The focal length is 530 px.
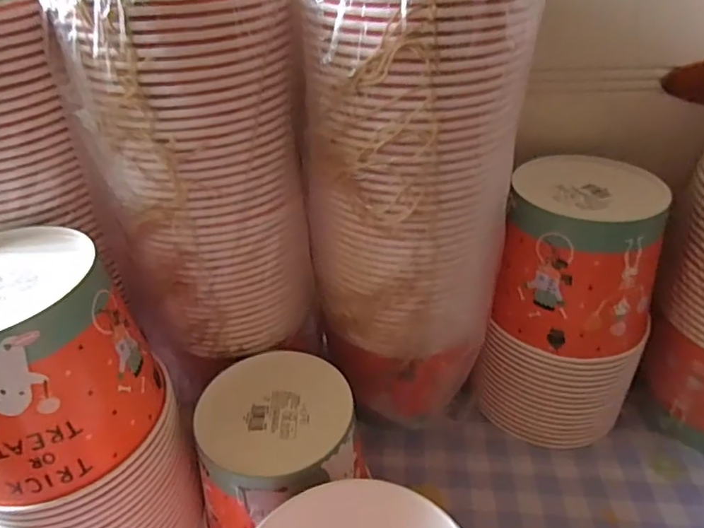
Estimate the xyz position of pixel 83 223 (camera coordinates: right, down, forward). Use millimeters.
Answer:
(-221, -33, 433)

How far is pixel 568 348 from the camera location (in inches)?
18.85

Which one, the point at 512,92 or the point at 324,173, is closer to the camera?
the point at 512,92

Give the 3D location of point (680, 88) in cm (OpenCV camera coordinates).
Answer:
(29.4, -15.7, 48.1)

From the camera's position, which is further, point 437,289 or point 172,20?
point 437,289

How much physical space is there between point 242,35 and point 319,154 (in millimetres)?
97

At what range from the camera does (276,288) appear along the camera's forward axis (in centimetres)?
45.9

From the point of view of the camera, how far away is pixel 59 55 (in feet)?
1.170

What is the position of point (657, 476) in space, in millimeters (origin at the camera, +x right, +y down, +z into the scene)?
(297, 207, 518)

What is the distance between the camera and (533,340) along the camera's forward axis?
1.621ft

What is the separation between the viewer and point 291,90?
1.301 ft

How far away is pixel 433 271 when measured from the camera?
43.5 centimetres

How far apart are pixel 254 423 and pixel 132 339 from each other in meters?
0.121

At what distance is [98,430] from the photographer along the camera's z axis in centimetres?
35.8

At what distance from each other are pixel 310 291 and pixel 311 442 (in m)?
0.143

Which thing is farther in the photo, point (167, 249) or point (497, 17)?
point (167, 249)

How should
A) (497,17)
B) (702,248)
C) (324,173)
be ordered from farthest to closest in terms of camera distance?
(702,248) > (324,173) > (497,17)

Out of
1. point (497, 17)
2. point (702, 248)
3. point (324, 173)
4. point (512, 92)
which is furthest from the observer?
point (702, 248)

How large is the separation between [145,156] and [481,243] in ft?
0.873

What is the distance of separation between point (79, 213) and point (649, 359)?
55.5 centimetres

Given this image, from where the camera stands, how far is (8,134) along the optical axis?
0.376 m

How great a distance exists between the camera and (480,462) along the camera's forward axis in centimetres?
54.3

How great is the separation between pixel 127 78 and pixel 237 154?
0.278 ft
